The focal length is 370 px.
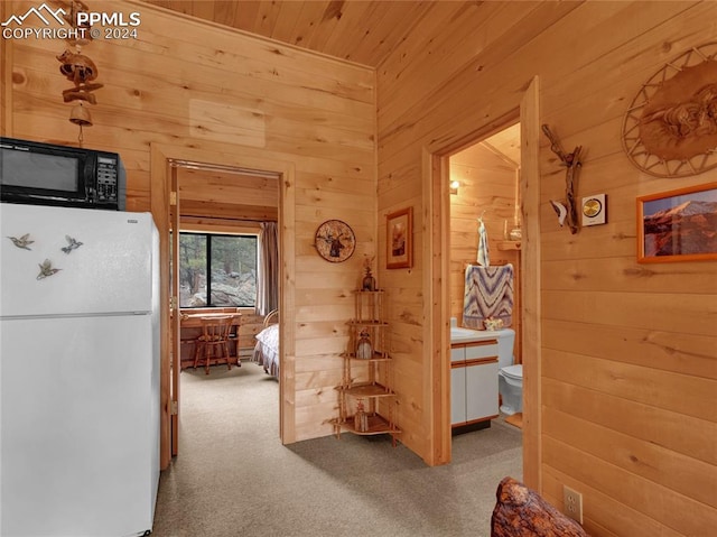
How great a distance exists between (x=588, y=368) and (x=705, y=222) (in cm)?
69

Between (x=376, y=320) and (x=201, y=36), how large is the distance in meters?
2.57

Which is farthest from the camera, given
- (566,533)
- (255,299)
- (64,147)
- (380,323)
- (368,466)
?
(255,299)

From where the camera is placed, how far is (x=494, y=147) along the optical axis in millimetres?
3738

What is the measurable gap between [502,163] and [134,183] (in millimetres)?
3337

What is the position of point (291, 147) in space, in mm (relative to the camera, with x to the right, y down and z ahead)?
(-540, -981, 2967)

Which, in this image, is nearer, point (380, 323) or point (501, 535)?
point (501, 535)

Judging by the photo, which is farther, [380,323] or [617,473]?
[380,323]

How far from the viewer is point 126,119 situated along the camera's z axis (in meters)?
2.49

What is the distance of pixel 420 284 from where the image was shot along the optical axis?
8.76 ft

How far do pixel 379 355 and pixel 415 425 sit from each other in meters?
0.60

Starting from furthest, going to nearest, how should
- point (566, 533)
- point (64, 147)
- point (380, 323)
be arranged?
point (380, 323) → point (64, 147) → point (566, 533)

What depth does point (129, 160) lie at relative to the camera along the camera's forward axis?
8.20ft

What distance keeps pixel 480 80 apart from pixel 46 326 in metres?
2.56

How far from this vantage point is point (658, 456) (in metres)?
1.33

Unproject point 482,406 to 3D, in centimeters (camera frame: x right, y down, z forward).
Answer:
(104, 116, 307)

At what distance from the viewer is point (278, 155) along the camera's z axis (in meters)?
2.92

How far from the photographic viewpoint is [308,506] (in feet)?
6.90

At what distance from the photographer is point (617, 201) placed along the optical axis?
1454mm

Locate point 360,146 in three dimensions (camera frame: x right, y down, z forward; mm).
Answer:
(15, -1067, 3197)

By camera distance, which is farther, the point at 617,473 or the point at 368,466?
the point at 368,466

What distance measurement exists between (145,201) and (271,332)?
8.62 ft

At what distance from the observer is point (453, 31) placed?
236cm
